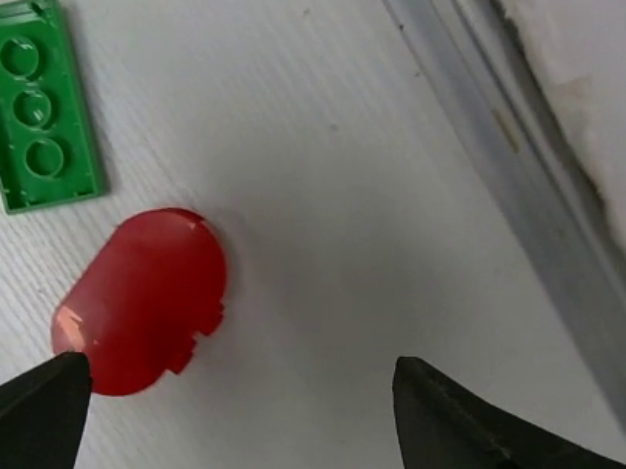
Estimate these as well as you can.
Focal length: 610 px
On which side should I place a label so it stays clear of the rounded red brick near (x=142, y=302), right or left?
right
Turn this picture through a half turn: is the flat green plate near (x=28, y=102) then on the right or left of it?
right
If I flick the flat green plate near (x=28, y=102) sideways toward whichever left-or-right border of the image is farthest, does it go left or right?
right
